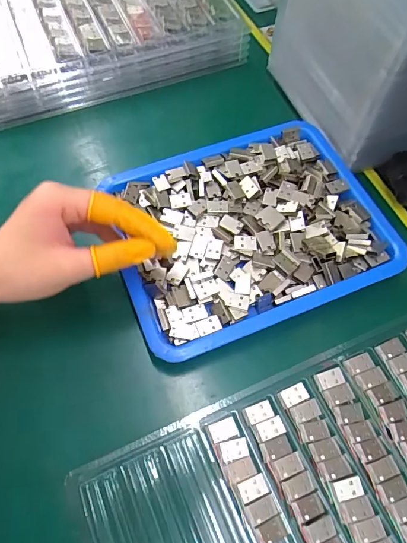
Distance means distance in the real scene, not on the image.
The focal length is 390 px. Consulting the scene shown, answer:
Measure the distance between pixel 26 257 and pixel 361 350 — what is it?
0.243 meters

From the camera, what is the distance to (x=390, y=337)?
0.992 feet

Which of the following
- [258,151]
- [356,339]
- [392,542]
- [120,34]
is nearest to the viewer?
[392,542]

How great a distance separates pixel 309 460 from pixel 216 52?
0.402 meters

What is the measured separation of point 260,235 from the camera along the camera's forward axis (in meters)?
0.322

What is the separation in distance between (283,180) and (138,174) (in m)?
0.126

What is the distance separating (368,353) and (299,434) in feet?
0.262

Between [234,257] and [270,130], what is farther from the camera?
[270,130]

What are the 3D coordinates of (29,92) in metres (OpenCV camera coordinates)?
(-0.173, -0.178, 0.387)

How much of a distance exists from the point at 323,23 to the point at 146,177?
214 mm

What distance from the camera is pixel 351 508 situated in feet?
0.819

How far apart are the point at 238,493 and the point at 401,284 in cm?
20.6

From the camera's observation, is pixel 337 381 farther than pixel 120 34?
No

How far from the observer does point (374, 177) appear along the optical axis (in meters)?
0.377

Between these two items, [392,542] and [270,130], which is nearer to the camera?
[392,542]

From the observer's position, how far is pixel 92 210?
9.79 inches

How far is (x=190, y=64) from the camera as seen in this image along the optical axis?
1.403ft

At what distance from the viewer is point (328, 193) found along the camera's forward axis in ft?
1.109

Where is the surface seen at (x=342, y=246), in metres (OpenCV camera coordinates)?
(0.109, -0.020, 0.312)

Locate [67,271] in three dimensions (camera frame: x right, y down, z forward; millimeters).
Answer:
(-85, 0, 245)

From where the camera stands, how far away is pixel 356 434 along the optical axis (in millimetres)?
269

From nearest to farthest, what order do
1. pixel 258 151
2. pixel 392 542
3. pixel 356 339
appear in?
pixel 392 542, pixel 356 339, pixel 258 151

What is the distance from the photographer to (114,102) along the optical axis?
0.423 m
